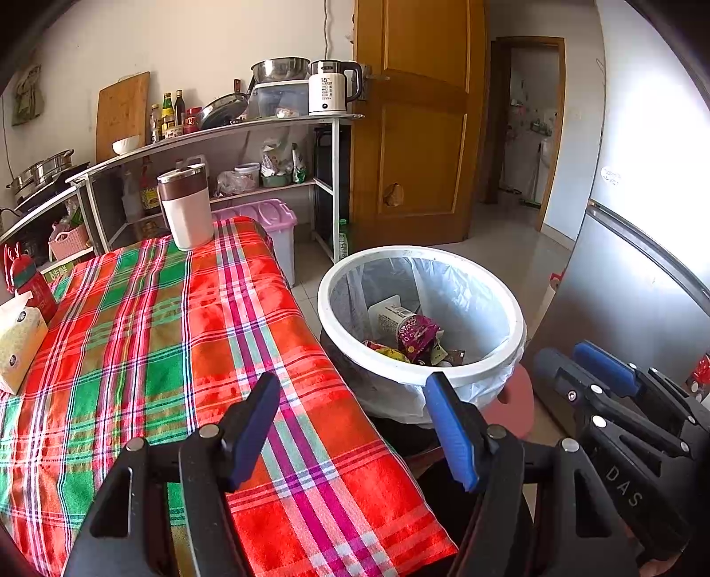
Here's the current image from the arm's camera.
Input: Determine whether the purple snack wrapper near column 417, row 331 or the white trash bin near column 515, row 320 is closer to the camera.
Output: the white trash bin
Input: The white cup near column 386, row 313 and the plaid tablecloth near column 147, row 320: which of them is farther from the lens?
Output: the white cup
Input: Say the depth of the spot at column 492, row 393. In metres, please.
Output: 0.235 metres
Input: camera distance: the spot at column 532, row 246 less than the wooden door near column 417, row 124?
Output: no
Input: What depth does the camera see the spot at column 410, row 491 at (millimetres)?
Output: 145 millimetres
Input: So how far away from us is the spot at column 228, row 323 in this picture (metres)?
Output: 0.265 metres
